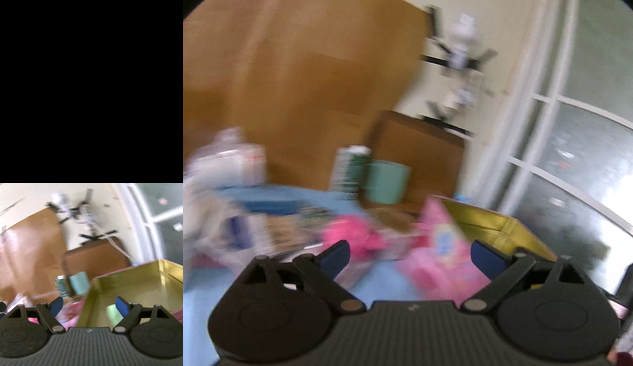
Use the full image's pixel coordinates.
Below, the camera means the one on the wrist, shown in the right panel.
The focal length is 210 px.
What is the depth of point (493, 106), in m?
0.679
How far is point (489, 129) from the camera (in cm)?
71.8
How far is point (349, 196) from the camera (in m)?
0.478
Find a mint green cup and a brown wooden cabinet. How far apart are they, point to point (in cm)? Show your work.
Mint green cup: pixel (388, 181), depth ≈ 50.1 cm
Brown wooden cabinet: pixel (422, 157), depth ≈ 59.0 cm
Offset across the image ≈ 11.4 cm
Depth offset = 59.0 - 50.1 = 8.9 cm
Straight-line distance = √(offset across the image² + depth offset²) = √(11.4² + 8.9²) = 14.5 cm
